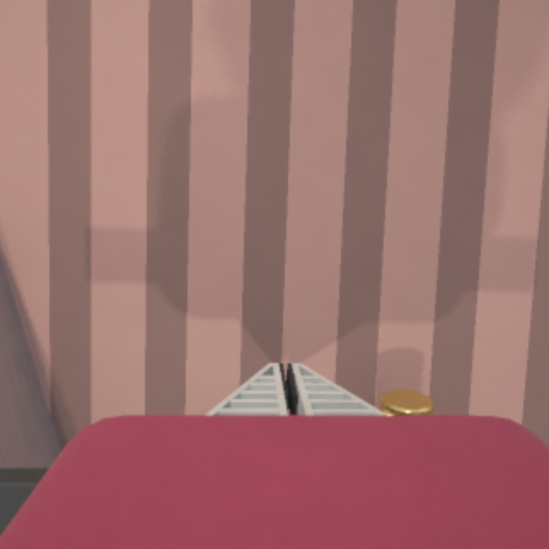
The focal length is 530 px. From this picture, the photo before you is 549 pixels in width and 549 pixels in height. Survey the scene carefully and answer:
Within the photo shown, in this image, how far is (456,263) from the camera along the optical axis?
0.180 meters

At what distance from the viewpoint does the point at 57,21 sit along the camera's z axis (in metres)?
0.163

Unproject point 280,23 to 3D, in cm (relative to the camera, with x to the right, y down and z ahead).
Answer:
(0.2, -8.0, 16.4)

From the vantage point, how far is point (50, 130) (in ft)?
0.557

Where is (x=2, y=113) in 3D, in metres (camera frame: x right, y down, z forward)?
(-0.089, -0.053, 0.169)

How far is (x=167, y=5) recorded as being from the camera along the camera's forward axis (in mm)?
162

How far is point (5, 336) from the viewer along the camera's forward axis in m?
0.172

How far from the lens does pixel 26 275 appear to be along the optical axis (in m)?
0.179

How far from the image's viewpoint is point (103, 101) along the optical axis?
6.62 inches

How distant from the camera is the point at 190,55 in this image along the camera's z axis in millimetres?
166

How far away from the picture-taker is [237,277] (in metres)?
0.180
